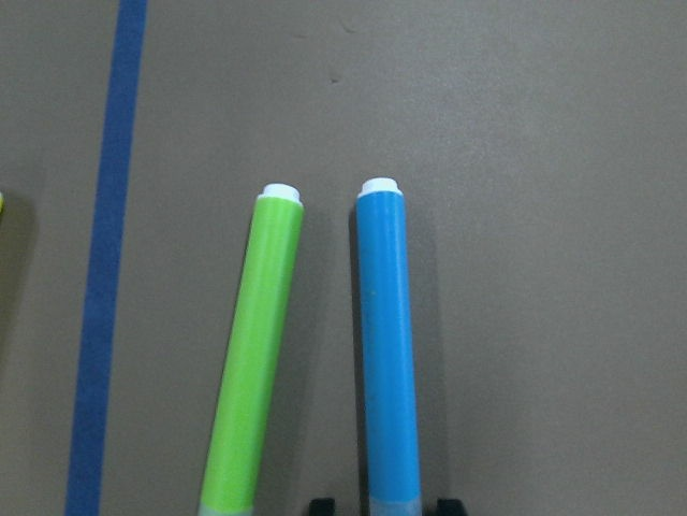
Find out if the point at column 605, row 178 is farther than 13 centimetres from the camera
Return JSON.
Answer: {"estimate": true}
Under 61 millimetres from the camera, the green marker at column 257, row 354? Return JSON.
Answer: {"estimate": false}
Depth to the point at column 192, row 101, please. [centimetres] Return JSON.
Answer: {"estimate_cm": 17.1}
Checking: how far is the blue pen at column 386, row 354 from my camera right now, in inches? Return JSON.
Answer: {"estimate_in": 5.6}
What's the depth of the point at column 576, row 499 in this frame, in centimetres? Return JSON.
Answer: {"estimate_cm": 15.3}
